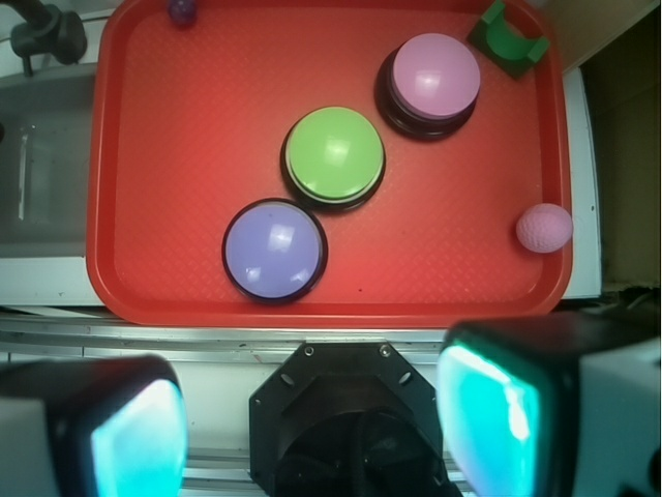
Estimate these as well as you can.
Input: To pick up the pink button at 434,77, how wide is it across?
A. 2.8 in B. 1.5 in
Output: A
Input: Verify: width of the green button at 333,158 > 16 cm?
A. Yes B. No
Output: B
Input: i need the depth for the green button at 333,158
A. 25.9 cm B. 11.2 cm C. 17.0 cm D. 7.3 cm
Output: A
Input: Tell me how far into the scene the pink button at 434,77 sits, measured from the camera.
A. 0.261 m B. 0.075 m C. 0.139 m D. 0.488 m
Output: A
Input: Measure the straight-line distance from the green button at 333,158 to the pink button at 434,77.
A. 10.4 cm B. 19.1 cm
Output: A
